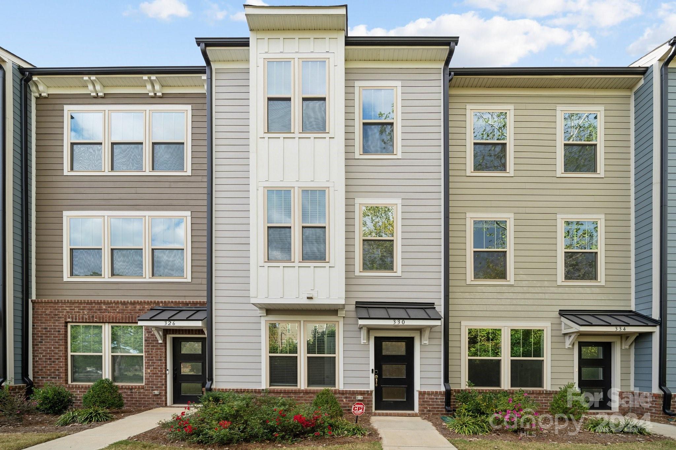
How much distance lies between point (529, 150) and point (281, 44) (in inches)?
257

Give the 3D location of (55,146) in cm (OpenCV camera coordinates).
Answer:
(-718, -199, 1075)

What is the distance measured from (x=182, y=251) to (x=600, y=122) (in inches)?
432

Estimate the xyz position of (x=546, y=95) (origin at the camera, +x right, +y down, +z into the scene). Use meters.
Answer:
(5.24, -3.27, 10.66)

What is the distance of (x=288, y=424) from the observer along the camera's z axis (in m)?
7.84

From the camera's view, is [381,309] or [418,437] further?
[381,309]

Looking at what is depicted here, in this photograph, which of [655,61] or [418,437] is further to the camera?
[655,61]

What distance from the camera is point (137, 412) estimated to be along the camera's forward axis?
32.8 ft

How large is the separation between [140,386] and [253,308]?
11.5 ft

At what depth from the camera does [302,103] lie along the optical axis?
9.66 metres

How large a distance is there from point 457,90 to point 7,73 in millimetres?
11029

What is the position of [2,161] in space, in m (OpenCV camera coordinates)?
(-7.98, -1.52, 10.07)

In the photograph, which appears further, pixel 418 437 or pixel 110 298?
pixel 110 298

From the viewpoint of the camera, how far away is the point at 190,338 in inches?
416

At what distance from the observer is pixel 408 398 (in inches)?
388

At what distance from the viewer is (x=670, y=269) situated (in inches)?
383

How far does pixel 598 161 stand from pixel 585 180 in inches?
22.5

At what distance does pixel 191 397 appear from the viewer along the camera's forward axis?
1058 centimetres

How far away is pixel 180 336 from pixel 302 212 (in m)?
4.51

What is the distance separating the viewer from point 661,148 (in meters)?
9.78

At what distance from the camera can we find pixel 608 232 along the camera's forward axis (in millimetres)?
10484
